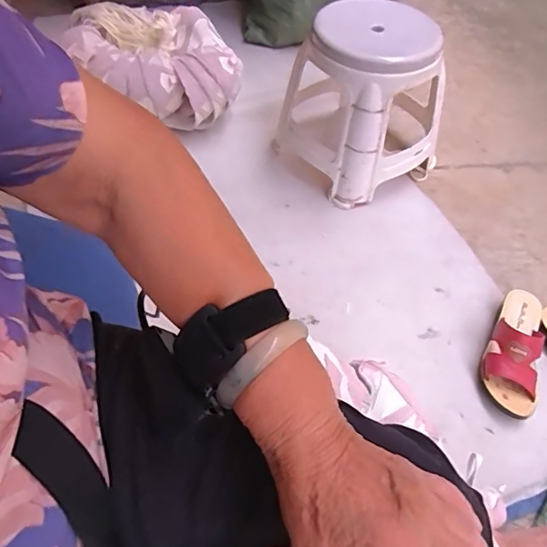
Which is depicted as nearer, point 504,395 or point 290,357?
point 290,357

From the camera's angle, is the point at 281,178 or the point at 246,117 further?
the point at 246,117

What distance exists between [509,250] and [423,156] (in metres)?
0.26

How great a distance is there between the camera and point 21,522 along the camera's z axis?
10.30 inches

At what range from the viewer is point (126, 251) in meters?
0.30

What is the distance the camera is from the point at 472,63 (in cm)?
139.4

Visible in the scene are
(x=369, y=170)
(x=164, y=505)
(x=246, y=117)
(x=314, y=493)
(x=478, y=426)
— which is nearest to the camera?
(x=314, y=493)

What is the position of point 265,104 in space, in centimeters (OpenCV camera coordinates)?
(-2.0, -44.2, 125.5)

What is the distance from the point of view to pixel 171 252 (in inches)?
10.96

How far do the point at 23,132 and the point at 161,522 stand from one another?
260 mm

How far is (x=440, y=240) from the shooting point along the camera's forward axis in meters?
0.97

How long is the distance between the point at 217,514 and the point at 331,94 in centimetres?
110.3

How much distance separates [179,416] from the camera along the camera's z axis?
30.5 cm

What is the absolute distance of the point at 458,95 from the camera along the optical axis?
128.3 cm

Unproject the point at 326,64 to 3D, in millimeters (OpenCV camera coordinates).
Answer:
(98, -382, 871)

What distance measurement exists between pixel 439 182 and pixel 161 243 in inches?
37.10

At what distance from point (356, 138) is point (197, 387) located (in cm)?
73.3

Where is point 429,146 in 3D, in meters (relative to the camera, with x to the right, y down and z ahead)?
(0.339, -0.277, 1.039)

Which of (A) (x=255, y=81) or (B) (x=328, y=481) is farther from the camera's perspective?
(A) (x=255, y=81)

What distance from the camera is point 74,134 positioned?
24.4cm

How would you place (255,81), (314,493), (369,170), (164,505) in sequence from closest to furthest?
(314,493) → (164,505) → (369,170) → (255,81)

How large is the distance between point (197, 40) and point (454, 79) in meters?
0.73

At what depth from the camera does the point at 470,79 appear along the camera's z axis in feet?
4.40
